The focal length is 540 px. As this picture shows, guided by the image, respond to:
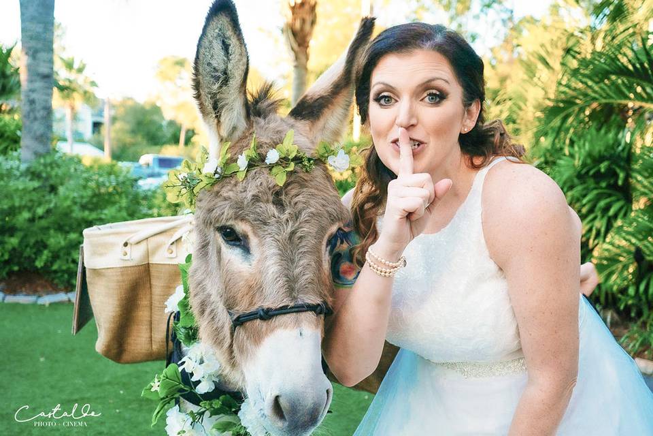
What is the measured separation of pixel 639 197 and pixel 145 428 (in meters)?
5.35

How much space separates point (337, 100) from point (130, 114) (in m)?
66.6

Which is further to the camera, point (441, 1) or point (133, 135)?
point (133, 135)

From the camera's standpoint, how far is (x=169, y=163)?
124ft

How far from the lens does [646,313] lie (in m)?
6.02

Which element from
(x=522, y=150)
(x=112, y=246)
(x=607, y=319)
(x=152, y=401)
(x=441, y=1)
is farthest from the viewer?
(x=441, y=1)

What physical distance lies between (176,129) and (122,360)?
62.5 meters

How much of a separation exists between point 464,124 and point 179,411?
1.72 meters

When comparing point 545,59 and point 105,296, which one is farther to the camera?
point 545,59

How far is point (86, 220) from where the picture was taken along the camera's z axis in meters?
8.51

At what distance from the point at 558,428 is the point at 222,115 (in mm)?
1759

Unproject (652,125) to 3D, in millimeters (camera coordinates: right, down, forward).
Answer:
(3546, -1002, 5852)

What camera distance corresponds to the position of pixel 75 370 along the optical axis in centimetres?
543

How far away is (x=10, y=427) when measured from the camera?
418 centimetres

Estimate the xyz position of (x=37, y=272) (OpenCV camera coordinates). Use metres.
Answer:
(-4.60, 0.87, 8.55)

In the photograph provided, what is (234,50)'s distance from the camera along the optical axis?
6.52 ft

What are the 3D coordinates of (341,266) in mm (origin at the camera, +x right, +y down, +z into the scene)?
(58, 191, 2146)

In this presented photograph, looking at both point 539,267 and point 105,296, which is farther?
point 105,296

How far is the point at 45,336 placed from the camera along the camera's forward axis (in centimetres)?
638

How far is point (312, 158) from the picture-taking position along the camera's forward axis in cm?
206

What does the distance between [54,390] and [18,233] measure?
4031 millimetres

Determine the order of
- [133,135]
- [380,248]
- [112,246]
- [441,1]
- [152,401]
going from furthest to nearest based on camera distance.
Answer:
[133,135], [441,1], [152,401], [112,246], [380,248]

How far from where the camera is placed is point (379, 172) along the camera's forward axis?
238 cm
